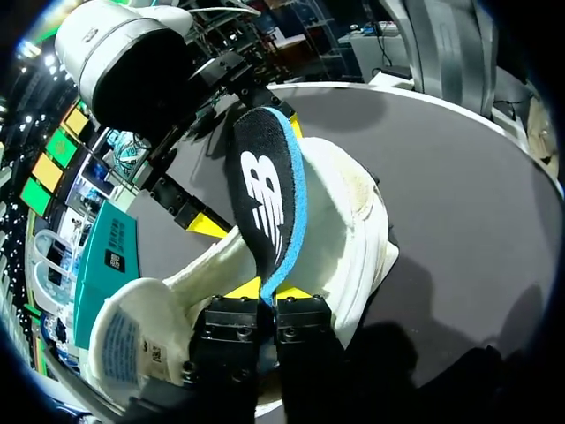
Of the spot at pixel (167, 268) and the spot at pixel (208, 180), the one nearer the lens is the spot at pixel (167, 268).
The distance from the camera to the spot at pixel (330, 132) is 25.9cm.
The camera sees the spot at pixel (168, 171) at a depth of 55.4cm.
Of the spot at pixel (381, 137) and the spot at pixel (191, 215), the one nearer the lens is the spot at pixel (191, 215).
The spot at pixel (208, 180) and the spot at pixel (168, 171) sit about 31.0cm from each other.
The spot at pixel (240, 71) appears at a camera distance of 11.2cm.
